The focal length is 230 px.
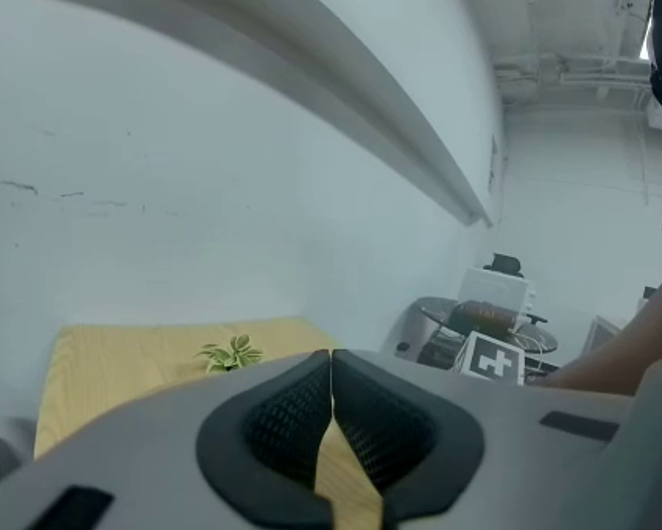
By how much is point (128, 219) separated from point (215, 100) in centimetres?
29.6

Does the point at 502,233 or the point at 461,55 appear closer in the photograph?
the point at 461,55

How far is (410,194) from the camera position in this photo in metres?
1.064

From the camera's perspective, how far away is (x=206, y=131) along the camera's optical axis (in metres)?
0.400

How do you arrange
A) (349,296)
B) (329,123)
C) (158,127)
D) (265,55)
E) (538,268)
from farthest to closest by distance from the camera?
(538,268), (349,296), (329,123), (265,55), (158,127)

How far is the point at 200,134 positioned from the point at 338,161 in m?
0.416

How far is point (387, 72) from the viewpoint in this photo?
1.686 ft

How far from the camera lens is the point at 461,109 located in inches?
39.09

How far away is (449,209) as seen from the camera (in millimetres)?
1532

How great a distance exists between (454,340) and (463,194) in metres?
1.154

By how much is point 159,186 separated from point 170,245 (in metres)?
0.120

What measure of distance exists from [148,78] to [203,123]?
14.0cm

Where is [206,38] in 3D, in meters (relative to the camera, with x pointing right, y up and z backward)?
(-0.259, 0.464, -0.320)

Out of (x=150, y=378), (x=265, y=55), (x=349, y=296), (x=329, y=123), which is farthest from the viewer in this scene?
(x=349, y=296)

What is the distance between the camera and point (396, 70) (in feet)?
1.749

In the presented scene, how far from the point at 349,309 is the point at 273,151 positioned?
64.2cm

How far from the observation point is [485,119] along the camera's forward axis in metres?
1.426

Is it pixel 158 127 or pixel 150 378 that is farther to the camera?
pixel 158 127

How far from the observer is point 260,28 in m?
0.385

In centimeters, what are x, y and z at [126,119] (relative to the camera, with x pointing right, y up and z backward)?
(-36.5, 25.1, -28.8)

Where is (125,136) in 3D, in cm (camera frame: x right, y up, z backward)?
(-36.7, 22.0, -29.7)

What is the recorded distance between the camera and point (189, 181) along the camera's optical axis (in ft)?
1.340

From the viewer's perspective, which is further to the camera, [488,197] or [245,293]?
[488,197]
